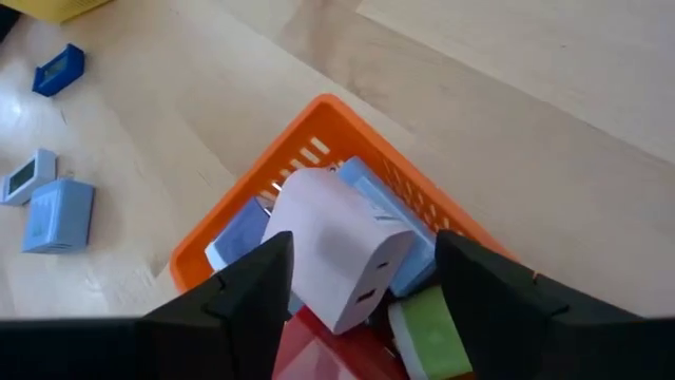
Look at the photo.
Q: Please give the horizontal and the vertical move that line up the jaws with the pink block seen at (x=338, y=253).
A: 1.0cm to the left / 0.4cm down.
Q: For alignment with the red-orange tray seen at (x=315, y=116), how should the TCP move sideways and vertically in the tool frame?
A) 2.0cm to the left / 3.2cm down
B) 2.0cm to the left / 3.2cm up
A: B
Q: Estimate how much forward motion is left before the fingertips draw level with the red-orange tray seen at (x=315, y=116).
A) 25.0cm
B) 12.1cm
C) 5.8cm
A: C
Q: Please tell me the depth of the pink block seen at (x=338, y=253) as seen from the camera.
A) 16.1cm
B) 11.3cm
A: B
